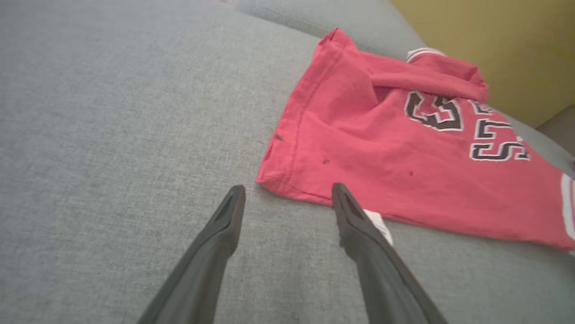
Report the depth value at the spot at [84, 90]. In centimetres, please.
14.4 centimeters
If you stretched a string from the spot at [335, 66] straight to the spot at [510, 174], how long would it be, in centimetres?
21.0 centimeters
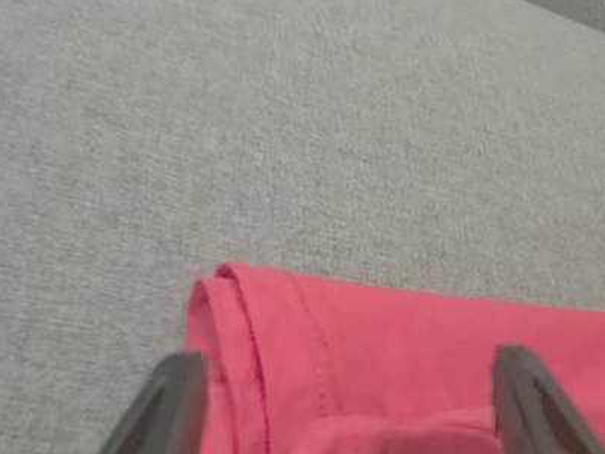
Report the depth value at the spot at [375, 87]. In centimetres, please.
26.9 centimeters
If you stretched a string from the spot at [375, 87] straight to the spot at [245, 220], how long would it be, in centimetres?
9.2 centimeters
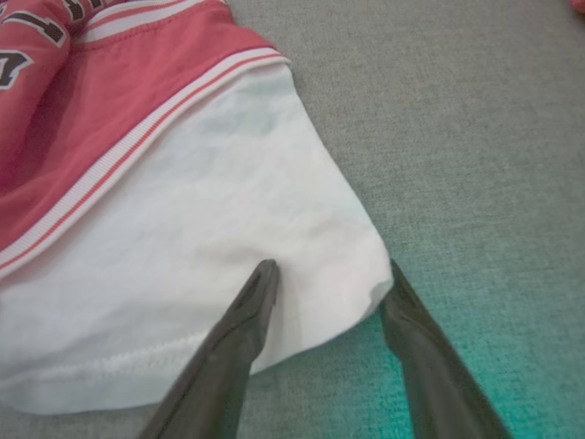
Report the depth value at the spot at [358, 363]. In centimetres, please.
8.8 centimeters
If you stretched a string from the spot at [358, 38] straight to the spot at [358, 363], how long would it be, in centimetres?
15.4 centimeters
